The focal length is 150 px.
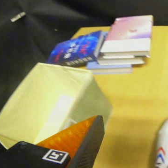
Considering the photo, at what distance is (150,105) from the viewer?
0.40 m

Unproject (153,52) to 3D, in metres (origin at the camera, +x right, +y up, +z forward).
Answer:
(0.263, 0.137, 0.530)

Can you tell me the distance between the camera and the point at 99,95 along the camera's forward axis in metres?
0.37

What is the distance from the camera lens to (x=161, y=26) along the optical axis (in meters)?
0.64

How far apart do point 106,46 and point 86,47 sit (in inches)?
4.59

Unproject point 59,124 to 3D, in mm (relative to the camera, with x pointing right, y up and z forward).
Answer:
(-87, -146, 479)

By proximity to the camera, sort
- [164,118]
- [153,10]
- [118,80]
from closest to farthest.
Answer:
[164,118] < [118,80] < [153,10]

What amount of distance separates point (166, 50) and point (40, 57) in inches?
37.12

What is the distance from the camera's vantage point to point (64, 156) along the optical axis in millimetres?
87

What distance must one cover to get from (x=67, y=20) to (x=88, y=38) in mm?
415

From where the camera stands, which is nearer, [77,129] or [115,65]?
[77,129]

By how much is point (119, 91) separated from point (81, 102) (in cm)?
20.3

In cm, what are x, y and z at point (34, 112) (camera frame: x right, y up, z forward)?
(-16.0, -10.2, 45.5)

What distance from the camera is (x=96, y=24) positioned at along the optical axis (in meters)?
0.88

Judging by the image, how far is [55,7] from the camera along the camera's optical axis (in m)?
0.90

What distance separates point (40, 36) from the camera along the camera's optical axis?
1089mm

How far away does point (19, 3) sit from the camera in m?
0.88

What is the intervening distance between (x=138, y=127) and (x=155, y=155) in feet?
0.33

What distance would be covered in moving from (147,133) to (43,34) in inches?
40.40

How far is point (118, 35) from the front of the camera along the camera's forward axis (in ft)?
1.73

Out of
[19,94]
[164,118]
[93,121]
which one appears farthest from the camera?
[19,94]

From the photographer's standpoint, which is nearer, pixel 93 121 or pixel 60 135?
pixel 60 135
